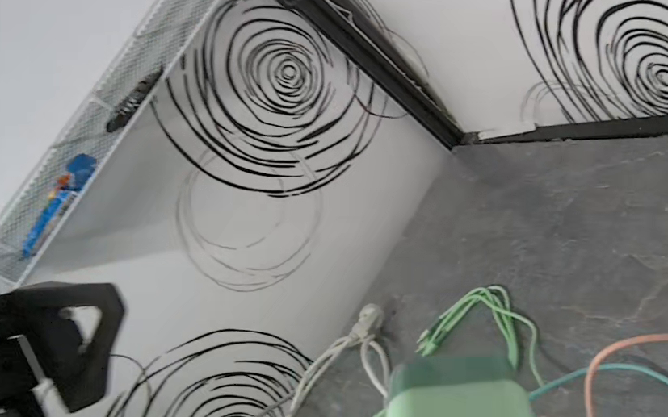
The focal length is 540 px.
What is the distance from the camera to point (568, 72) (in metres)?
0.567

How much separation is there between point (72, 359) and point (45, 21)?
1.823 feet

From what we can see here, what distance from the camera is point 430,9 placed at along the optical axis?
26.79 inches

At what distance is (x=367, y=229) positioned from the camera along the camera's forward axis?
34.33 inches

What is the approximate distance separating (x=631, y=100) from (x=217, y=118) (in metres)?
0.540

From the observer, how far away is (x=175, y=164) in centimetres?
80.4

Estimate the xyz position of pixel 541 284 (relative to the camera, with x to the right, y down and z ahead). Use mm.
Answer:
(195, 67, 477)

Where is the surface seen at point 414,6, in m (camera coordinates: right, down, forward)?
(0.109, -0.238, 0.705)

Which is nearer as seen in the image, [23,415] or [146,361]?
[23,415]

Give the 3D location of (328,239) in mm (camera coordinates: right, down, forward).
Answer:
(0, 47, 858)

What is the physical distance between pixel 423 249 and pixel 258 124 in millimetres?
288

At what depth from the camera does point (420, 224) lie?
772mm

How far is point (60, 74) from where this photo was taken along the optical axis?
766 mm

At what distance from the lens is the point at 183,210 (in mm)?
810

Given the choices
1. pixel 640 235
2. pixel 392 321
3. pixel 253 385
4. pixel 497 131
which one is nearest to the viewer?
pixel 640 235

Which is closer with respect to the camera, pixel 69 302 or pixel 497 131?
pixel 69 302

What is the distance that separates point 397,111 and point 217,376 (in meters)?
0.456

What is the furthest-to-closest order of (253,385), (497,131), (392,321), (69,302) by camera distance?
1. (253,385)
2. (497,131)
3. (392,321)
4. (69,302)

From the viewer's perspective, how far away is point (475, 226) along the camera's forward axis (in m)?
0.640

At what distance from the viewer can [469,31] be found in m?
0.656

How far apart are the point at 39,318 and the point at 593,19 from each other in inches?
18.59

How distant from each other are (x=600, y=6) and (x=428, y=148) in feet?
1.453

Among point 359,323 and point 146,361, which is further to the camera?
point 146,361
